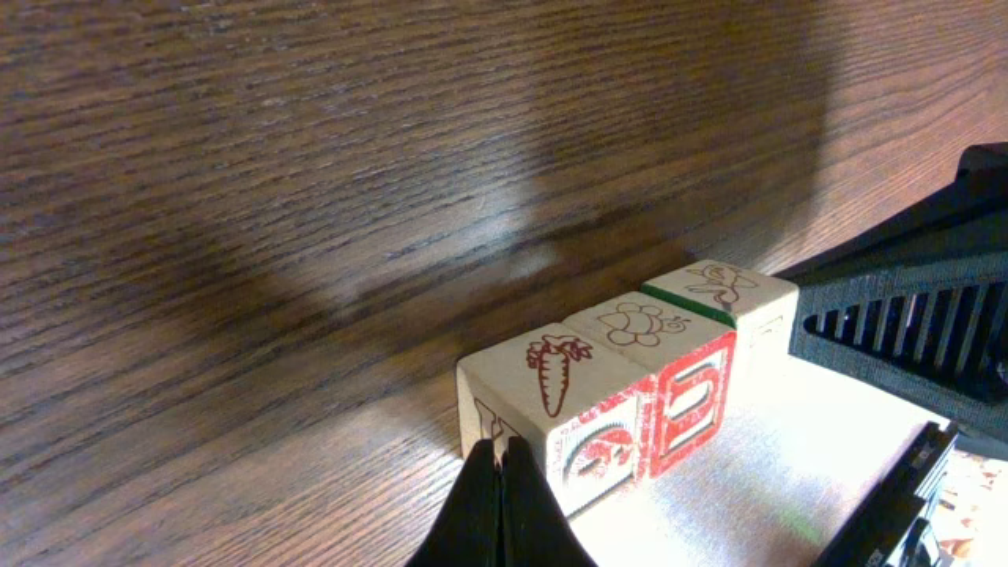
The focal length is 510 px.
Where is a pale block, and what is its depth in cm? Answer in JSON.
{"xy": [673, 340], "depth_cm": 11.8}
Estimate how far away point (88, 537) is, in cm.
8.0
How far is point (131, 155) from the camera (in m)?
0.070
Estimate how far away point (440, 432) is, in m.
0.117
